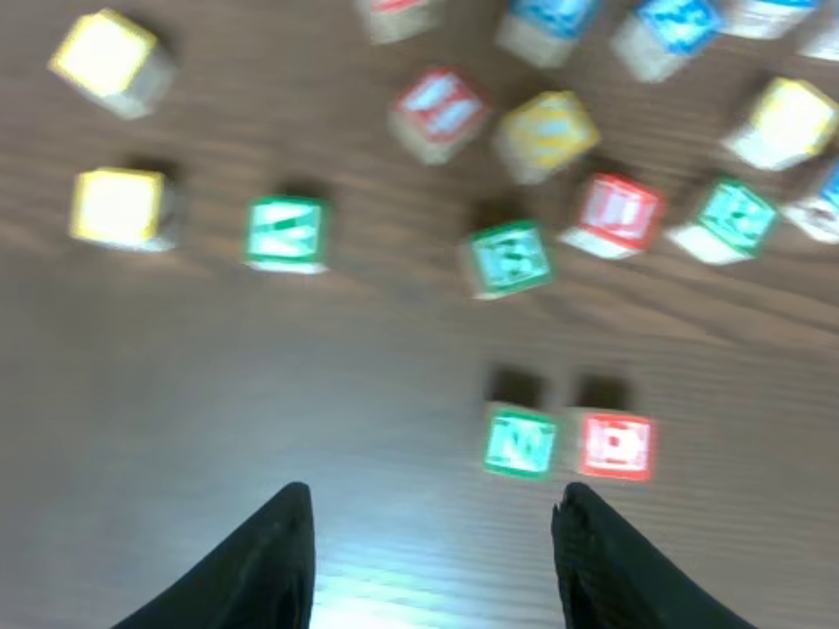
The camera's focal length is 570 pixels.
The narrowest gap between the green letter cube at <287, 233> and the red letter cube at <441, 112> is 2 inches.
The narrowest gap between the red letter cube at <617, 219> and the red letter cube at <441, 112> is 2 inches.
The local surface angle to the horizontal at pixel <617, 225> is 2°.
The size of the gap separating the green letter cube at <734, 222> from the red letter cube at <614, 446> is 3 inches.
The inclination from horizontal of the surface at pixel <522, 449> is 2°.
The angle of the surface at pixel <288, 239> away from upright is 89°.
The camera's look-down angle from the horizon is 86°.
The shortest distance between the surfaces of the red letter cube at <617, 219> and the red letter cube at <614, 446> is 3 inches.
